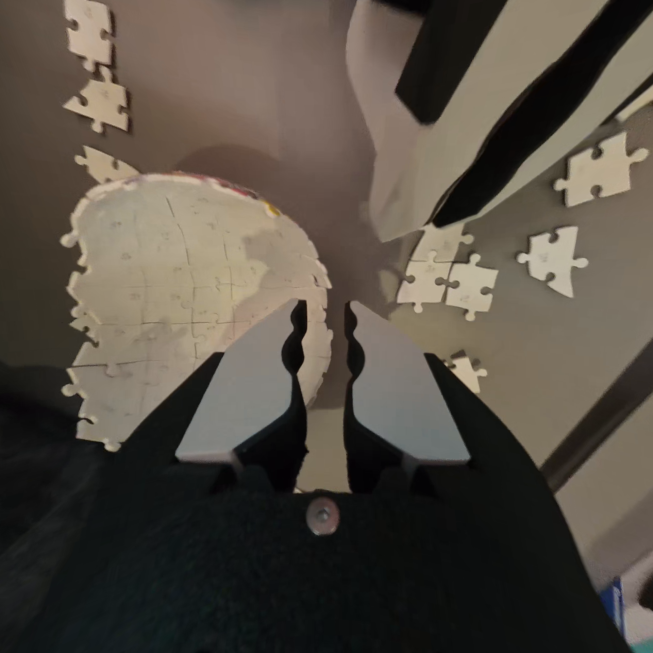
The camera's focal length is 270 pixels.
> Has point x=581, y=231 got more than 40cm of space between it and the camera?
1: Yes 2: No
2
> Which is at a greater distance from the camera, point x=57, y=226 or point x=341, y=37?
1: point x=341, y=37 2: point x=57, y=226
2
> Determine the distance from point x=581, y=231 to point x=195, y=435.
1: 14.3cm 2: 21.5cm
2
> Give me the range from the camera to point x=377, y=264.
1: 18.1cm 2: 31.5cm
1
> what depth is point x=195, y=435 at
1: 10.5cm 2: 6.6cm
2
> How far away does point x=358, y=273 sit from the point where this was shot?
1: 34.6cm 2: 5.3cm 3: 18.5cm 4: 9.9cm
3
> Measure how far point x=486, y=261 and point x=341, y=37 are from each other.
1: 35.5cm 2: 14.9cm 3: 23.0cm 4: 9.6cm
2
